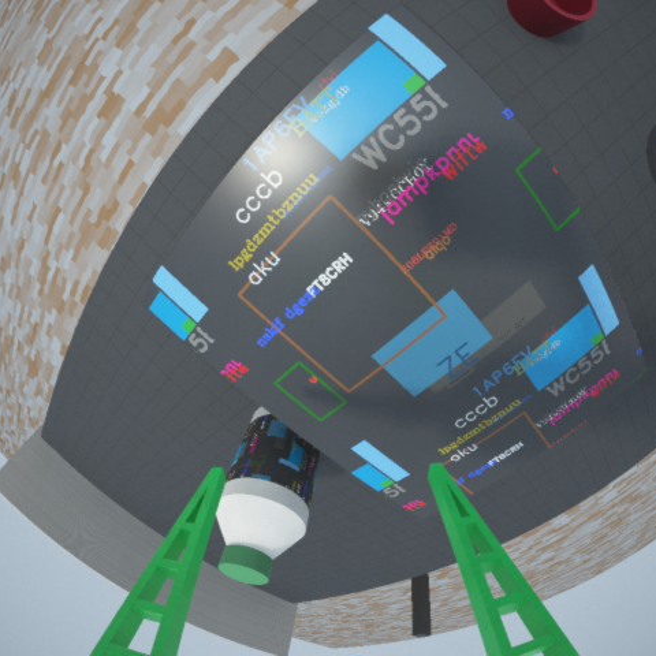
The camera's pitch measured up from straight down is 27 deg.
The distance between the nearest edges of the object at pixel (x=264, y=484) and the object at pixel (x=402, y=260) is 3.1 cm.
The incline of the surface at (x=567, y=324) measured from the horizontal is 0 deg.
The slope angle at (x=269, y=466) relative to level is 90 deg.
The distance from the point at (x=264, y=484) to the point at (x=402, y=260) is 14.7 cm.
